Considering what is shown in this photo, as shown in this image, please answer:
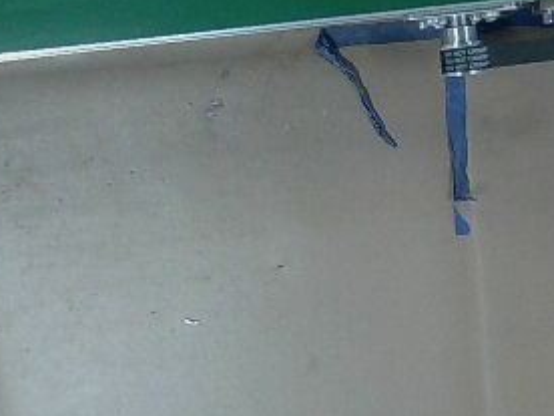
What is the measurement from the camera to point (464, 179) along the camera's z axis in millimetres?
449

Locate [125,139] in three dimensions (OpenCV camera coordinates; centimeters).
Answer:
(-7.2, -3.3, 47.2)

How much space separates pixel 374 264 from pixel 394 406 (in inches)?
2.91

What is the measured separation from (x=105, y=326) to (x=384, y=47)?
19.6 cm

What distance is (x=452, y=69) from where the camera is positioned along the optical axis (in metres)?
0.405

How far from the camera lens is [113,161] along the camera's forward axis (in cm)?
47.4

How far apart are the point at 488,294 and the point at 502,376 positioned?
0.043 m

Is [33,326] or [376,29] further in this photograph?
[33,326]

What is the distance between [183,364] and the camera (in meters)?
0.482

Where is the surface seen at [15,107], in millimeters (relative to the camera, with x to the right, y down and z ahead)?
(-125, -49, 477)

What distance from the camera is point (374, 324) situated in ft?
1.525

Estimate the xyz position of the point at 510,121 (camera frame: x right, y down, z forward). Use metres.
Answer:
(0.113, -0.042, 0.442)

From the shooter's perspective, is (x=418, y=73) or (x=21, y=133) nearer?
(x=418, y=73)

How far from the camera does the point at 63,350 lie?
49.0 cm

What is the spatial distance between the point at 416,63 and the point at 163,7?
12.5 centimetres

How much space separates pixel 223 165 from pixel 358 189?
67 millimetres

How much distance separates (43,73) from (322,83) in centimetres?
13.4

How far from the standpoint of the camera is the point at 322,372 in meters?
0.472

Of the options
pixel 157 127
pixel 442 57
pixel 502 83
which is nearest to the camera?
pixel 442 57

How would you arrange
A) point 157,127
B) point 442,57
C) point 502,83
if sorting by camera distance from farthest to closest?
1. point 157,127
2. point 502,83
3. point 442,57

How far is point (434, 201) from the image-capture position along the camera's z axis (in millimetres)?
453

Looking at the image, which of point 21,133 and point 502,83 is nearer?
point 502,83

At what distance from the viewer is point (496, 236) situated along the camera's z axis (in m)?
0.450
